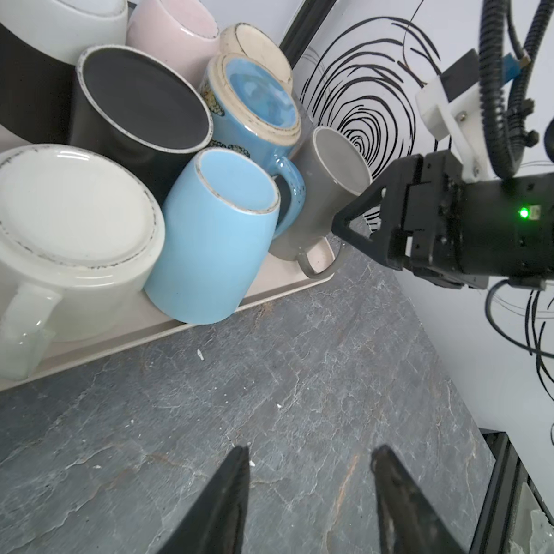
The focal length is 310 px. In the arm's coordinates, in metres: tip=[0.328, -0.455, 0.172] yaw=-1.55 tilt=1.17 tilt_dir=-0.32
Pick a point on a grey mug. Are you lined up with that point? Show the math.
Grey mug: at (332, 166)
Where the gripper would land, going straight down: (153, 484)
Offset right in the picture ≈ 0.057 m
Offset up in the picture ≈ 0.219 m
Picture right, in the arm's axes = (cos(yaw), sin(yaw)) = (cos(-1.55), sin(-1.55)) = (0.021, -1.000)
Picture up, in the arm's axes = (-sin(yaw), cos(yaw)) = (1.000, 0.021)
Move = offset right * picture right + offset up * picture up = 0.057 * (0.021, -1.000) + 0.219 * (1.000, 0.021) = (0.220, -0.052) m
Goal = tip + move = (0.328, -0.455) + (0.220, -0.052) = (0.548, -0.507) m
Distance to move = sqrt(0.220^2 + (-0.052)^2) = 0.226 m
Lined up (within 0.02 m)? 0.226 >= 0.02, so no
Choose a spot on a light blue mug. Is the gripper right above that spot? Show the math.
Light blue mug: at (221, 202)
Where the gripper would land, going straight down: (153, 484)
Offset right in the picture ≈ -0.028 m, after correcting for the viewing angle (in raw pixels, the point is right of the landing spot)
Offset up in the picture ≈ 0.125 m
Picture right, in the arm's axes = (cos(yaw), sin(yaw)) = (cos(-1.55), sin(-1.55)) = (0.021, -1.000)
Picture up, in the arm's axes = (-sin(yaw), cos(yaw)) = (1.000, 0.021)
Move = offset right * picture right + offset up * picture up = -0.028 * (0.021, -1.000) + 0.125 * (1.000, 0.021) = (0.124, 0.031) m
Goal = tip + move = (0.328, -0.455) + (0.124, 0.031) = (0.452, -0.424) m
Distance to move = sqrt(0.124^2 + 0.031^2) = 0.128 m
Lined up (within 0.02 m)? 0.128 >= 0.02, so no
